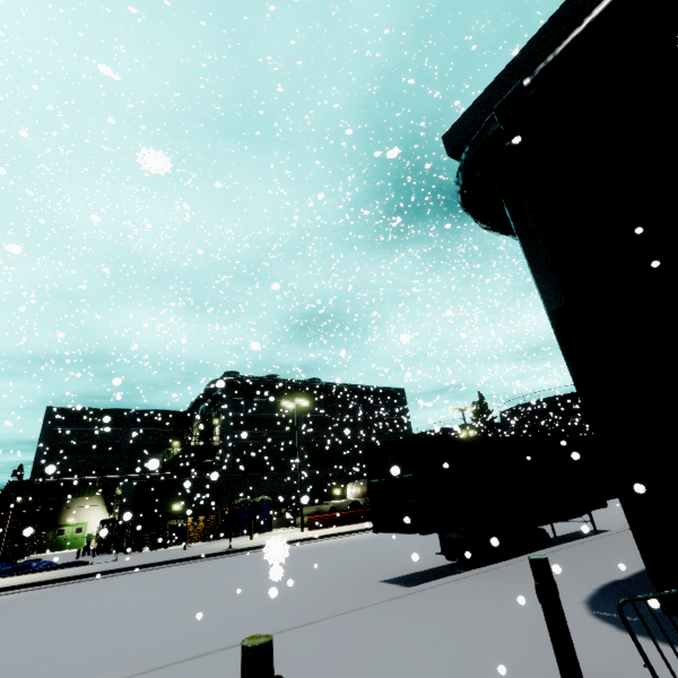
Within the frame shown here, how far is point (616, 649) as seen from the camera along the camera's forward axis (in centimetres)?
450

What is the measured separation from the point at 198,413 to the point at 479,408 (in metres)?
45.5

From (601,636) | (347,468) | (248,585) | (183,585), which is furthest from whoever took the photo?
(347,468)

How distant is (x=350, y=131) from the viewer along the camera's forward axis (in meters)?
5.92

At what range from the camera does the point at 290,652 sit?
5.37m

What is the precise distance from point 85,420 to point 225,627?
4539cm

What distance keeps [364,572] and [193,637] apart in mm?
6139

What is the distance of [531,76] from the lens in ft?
23.0

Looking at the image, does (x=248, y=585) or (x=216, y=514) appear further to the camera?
(x=216, y=514)

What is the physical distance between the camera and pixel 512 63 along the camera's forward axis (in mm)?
8160

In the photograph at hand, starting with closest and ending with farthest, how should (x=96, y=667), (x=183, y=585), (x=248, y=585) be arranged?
1. (x=96, y=667)
2. (x=248, y=585)
3. (x=183, y=585)

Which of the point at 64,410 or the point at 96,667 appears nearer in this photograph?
the point at 96,667

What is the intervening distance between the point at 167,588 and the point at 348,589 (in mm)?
7118

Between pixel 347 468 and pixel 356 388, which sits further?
pixel 356 388

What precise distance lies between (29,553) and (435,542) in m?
40.9

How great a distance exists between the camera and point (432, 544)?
1649 cm

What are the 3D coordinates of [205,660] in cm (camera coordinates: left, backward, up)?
(199, -542, -476)

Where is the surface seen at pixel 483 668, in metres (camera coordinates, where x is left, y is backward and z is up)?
(-1.69, -4.36, -3.87)

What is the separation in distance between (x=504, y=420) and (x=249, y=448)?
42.0 m

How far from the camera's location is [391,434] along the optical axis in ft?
153

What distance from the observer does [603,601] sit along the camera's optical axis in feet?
20.3

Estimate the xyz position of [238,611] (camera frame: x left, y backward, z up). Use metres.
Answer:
(2.42, -8.84, -6.59)

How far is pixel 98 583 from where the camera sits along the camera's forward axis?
15271 millimetres
